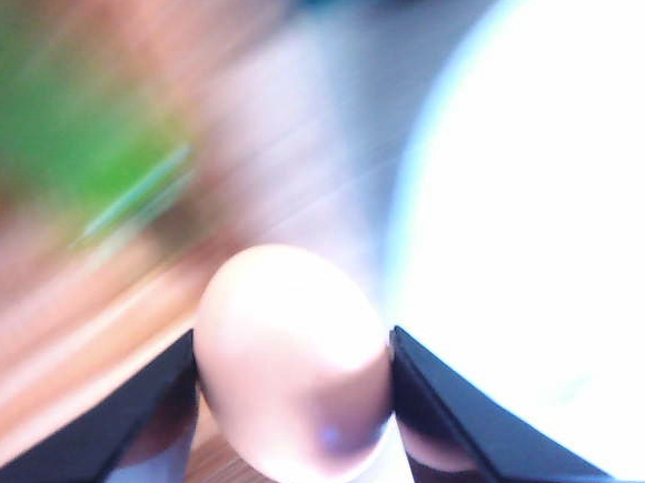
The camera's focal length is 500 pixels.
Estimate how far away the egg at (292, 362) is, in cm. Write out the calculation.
Actual span ≈ 3.7 cm
Opposite edges: (205, 387), (385, 337)
Span in the image = √((385 - 205)² + (387 - 337)²) = 187 px
Depth = focal length × actual span / span in the image = 500 × 3.7 / 187 = 9.9 cm
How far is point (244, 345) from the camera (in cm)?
9.3
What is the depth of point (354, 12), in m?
0.237
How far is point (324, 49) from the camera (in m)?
0.231
